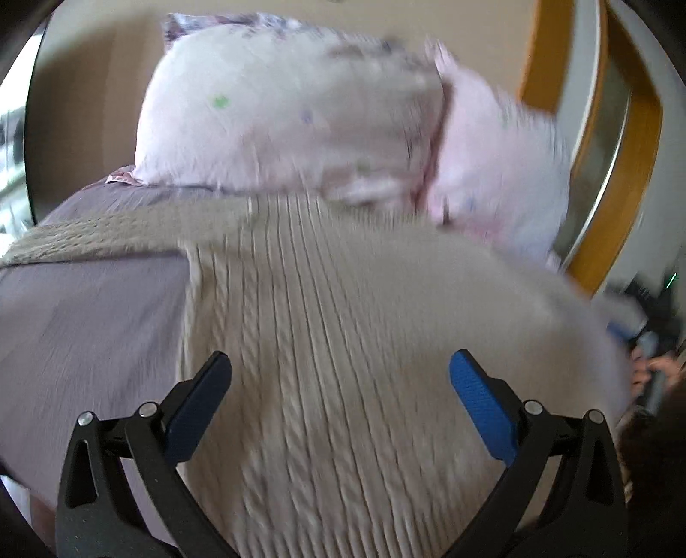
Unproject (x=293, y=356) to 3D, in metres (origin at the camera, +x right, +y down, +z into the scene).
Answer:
(-0.033, 0.052, 0.176)

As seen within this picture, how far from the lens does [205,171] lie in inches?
13.27

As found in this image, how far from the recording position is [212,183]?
13.89 inches

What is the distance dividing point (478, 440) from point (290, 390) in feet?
0.459

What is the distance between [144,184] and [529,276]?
75.2 centimetres

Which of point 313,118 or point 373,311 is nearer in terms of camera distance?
point 373,311

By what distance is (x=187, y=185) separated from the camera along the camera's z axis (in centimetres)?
34.9

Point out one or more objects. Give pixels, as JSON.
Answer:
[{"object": "lilac bed sheet", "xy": [86, 326]}, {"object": "beige cable-knit sweater", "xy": [343, 343]}, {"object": "wooden-framed panel", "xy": [618, 142]}]

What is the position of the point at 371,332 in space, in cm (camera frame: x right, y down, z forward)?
(2.4, 4.2, 21.4)

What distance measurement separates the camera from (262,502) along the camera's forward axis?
0.095m

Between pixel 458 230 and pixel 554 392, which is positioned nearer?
pixel 554 392

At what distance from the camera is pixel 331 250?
301 mm

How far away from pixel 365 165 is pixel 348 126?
0.228 feet

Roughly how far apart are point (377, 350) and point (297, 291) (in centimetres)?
8.6

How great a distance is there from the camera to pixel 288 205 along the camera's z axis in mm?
362

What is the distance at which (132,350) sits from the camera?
14.0 centimetres

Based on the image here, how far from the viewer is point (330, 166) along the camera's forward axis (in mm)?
372

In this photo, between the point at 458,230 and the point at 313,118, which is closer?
the point at 313,118
